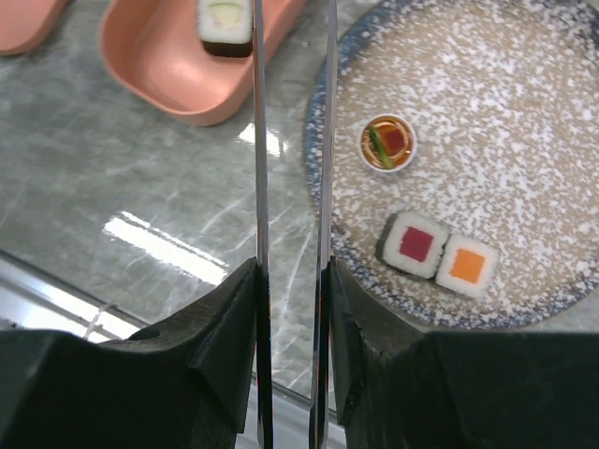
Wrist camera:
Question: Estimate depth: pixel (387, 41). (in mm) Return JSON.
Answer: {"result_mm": 285}

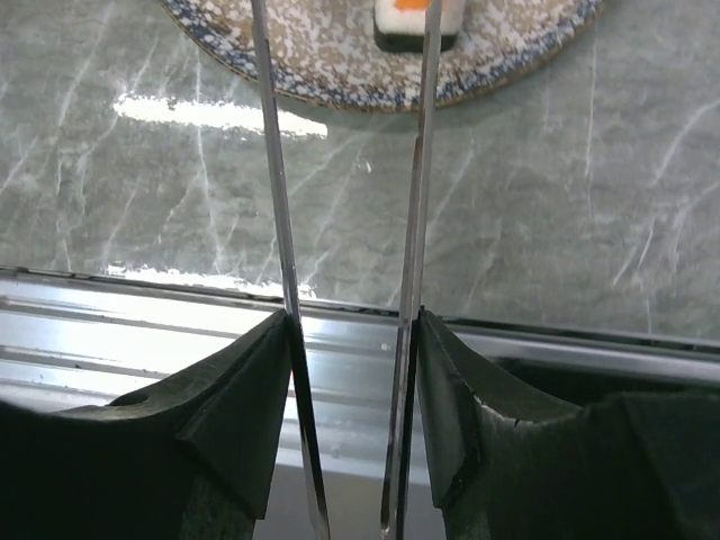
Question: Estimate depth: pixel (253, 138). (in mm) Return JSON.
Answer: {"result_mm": 237}

